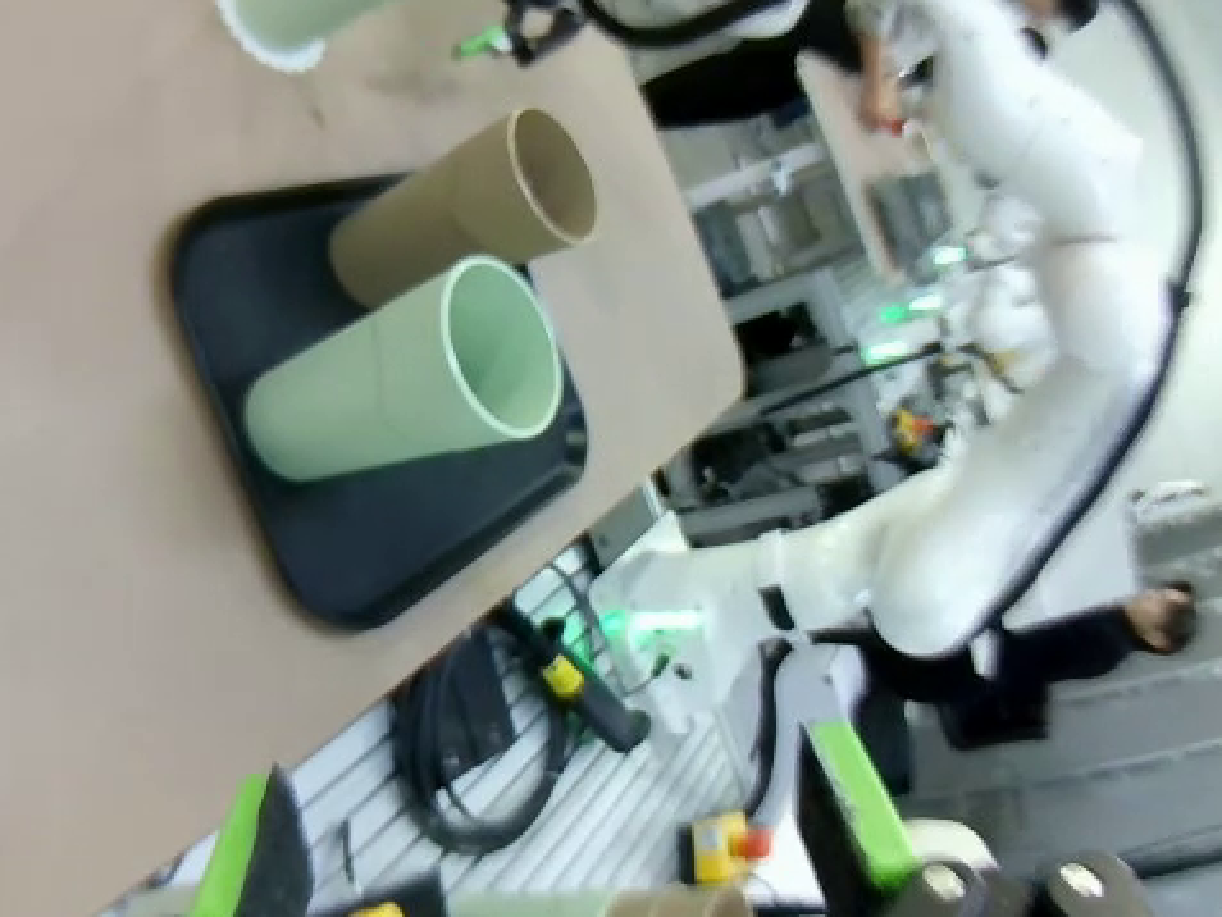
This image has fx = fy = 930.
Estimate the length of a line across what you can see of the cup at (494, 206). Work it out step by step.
Real size ≈ 16.9 cm
Edges: (347, 288), (582, 158)
Size in the image = √((582 - 347)² + (288 - 158)²) = 269 px
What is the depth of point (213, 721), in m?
0.438
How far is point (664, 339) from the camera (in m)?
0.936
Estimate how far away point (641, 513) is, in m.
1.095
